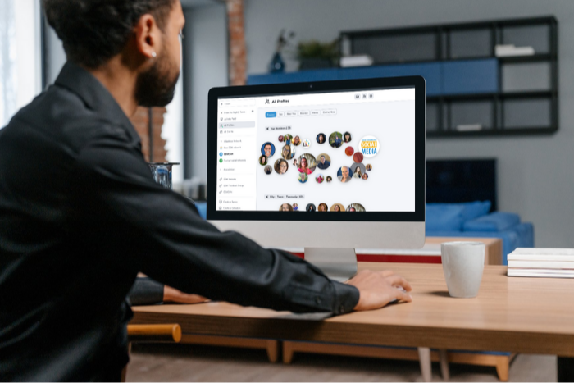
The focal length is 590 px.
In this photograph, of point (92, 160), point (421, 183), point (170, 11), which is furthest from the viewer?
point (421, 183)

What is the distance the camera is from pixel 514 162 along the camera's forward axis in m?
5.91

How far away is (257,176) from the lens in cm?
126

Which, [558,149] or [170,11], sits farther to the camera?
[558,149]

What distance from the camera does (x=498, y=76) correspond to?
579 centimetres

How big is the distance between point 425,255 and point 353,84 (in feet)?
3.77

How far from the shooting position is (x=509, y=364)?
267cm

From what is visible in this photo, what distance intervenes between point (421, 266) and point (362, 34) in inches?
209

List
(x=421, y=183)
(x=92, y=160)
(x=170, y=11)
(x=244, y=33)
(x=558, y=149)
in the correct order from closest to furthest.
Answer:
(x=92, y=160) < (x=170, y=11) < (x=421, y=183) < (x=558, y=149) < (x=244, y=33)

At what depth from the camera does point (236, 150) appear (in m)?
1.27

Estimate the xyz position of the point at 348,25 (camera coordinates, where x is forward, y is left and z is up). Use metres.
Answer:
(6.47, -0.67, 1.81)

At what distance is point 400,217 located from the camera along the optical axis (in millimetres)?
1158

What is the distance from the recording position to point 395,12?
634cm

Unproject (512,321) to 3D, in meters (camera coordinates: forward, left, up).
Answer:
(0.82, -0.31, -0.18)

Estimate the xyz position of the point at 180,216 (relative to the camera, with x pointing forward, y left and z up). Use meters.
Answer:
(0.72, 0.13, -0.03)

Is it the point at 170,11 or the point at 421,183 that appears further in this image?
the point at 421,183

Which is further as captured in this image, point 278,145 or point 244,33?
point 244,33

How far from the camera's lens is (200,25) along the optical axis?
268 inches

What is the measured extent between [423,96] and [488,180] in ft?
16.5

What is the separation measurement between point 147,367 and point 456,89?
168 inches

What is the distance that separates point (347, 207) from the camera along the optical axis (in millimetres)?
1198

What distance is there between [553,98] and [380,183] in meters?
5.15

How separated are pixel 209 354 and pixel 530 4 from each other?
4.80 meters
